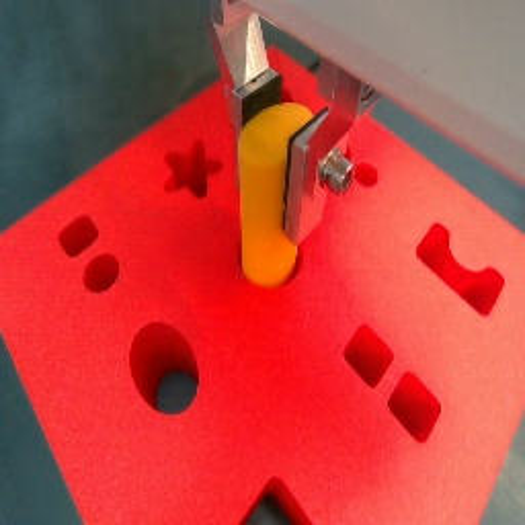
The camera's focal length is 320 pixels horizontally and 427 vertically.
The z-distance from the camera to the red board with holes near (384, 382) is 146 mm.
